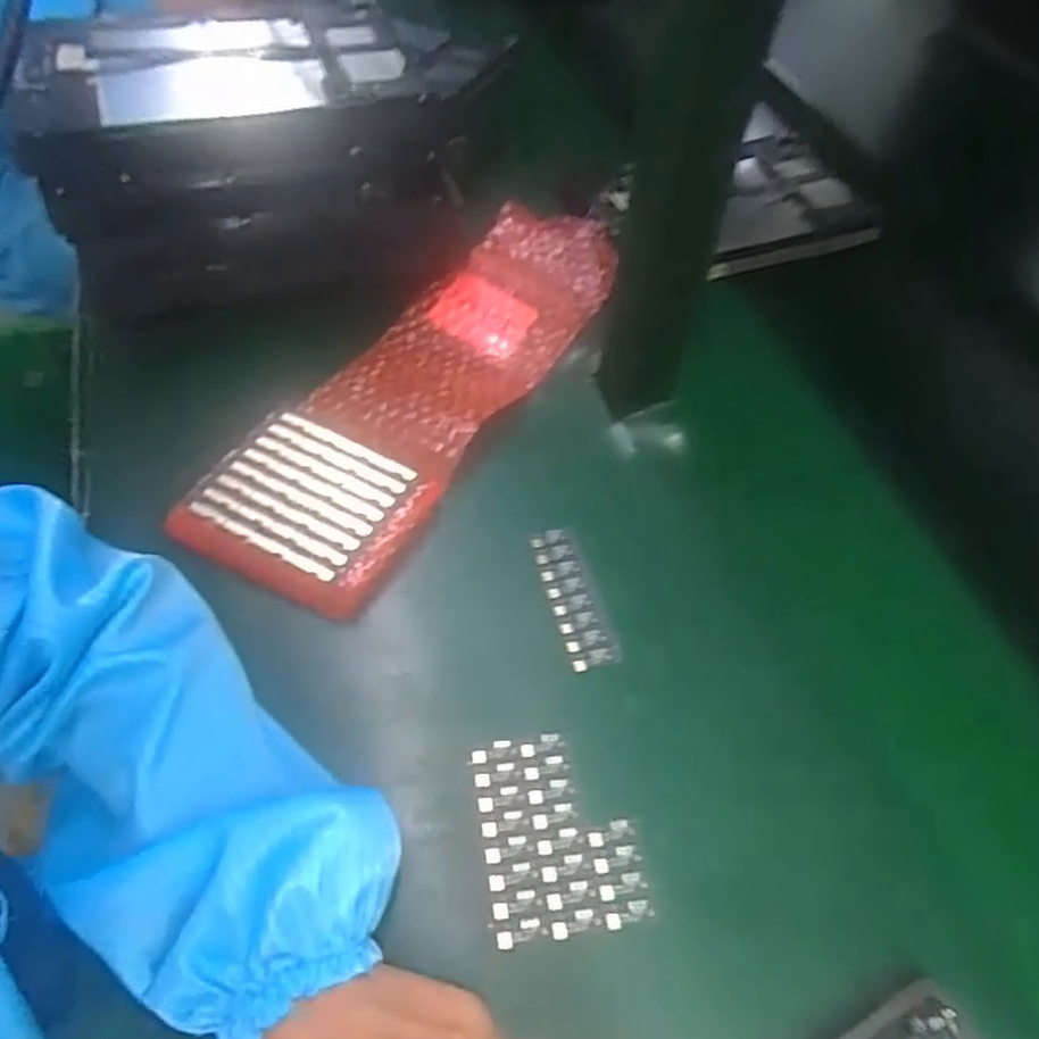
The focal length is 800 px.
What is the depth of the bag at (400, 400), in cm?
56.6
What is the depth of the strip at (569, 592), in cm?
46.9
